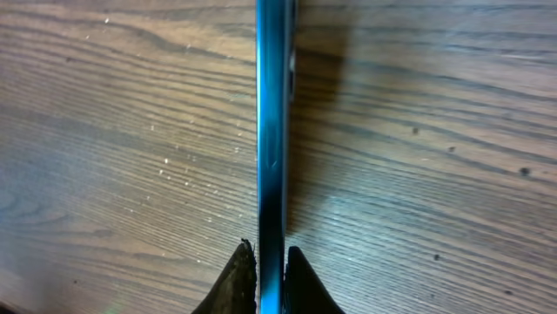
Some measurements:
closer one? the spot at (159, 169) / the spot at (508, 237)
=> spot at (508, 237)
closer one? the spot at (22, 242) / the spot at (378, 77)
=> spot at (378, 77)
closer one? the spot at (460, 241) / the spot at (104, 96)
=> spot at (460, 241)
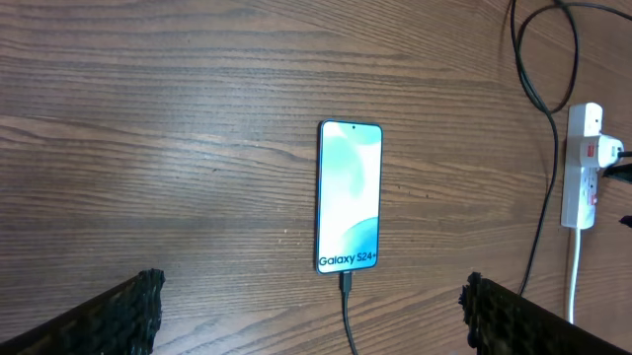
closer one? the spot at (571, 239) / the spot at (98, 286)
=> spot at (98, 286)
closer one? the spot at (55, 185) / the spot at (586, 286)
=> spot at (55, 185)
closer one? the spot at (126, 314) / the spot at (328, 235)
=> spot at (126, 314)
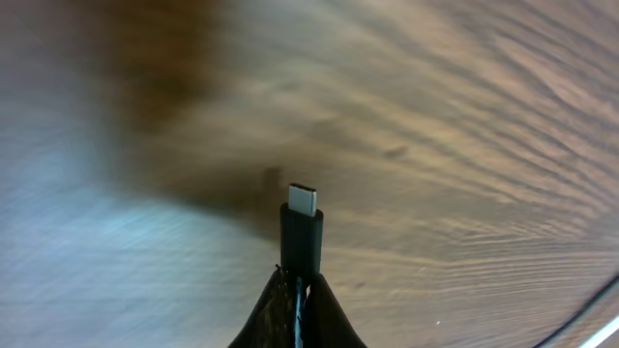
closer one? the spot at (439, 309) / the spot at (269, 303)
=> spot at (269, 303)
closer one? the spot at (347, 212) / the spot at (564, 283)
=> spot at (347, 212)
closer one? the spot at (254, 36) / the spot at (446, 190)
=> spot at (254, 36)
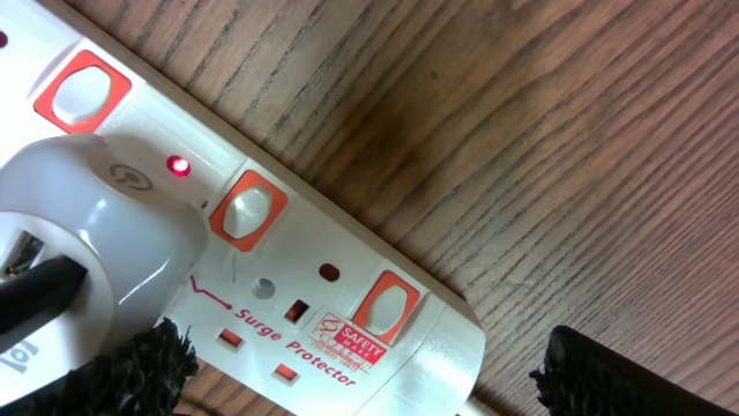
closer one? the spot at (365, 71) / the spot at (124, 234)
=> spot at (124, 234)
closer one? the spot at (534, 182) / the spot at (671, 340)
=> spot at (534, 182)
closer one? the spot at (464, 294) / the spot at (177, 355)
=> spot at (177, 355)
